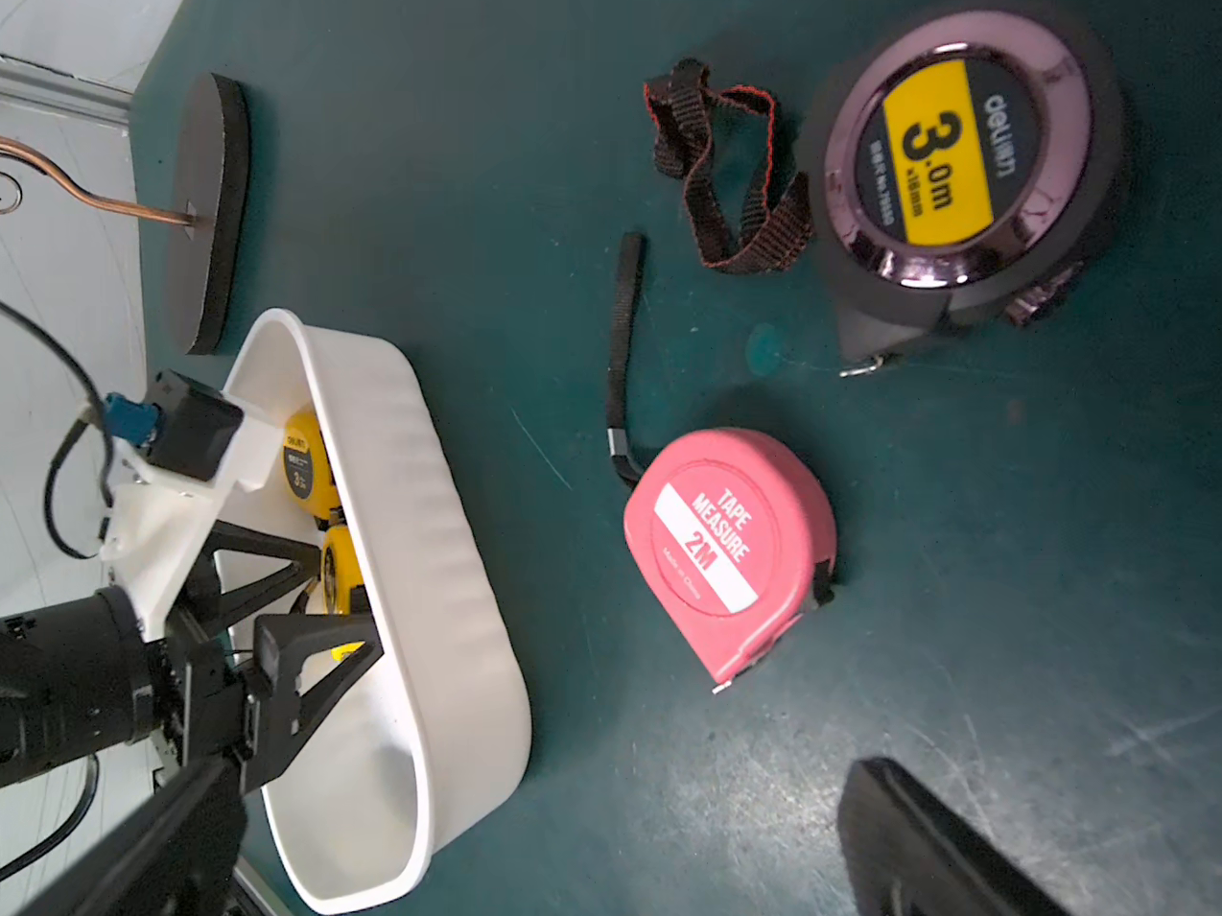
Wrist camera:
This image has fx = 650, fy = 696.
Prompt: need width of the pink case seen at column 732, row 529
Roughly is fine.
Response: 57 mm.

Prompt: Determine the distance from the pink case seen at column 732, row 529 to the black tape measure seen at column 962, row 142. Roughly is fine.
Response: 102 mm.

